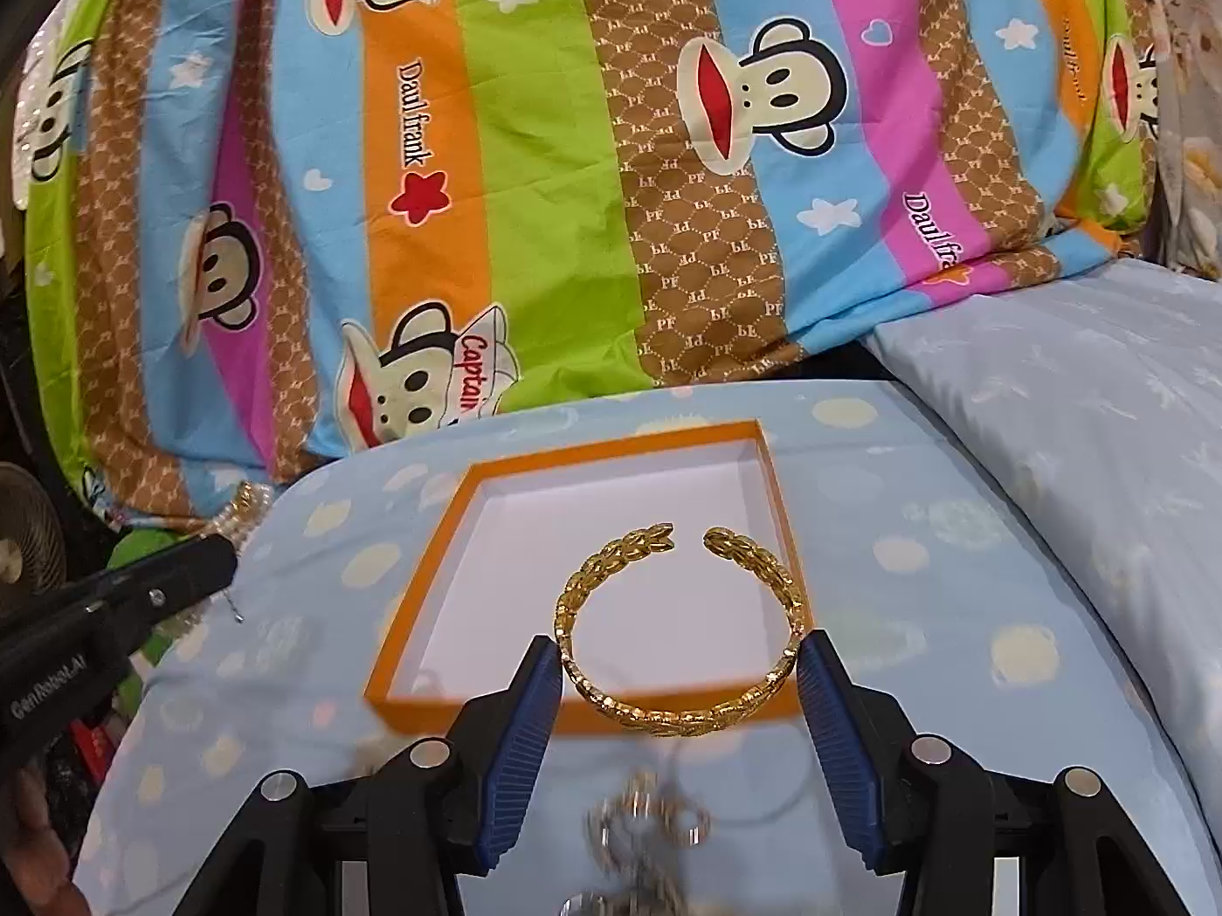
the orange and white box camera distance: 268 millimetres
